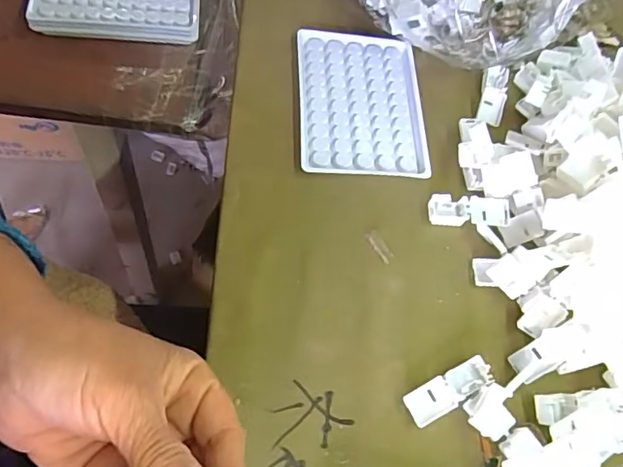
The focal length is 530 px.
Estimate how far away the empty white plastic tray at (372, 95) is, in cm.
39.8
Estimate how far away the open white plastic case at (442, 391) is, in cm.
31.5
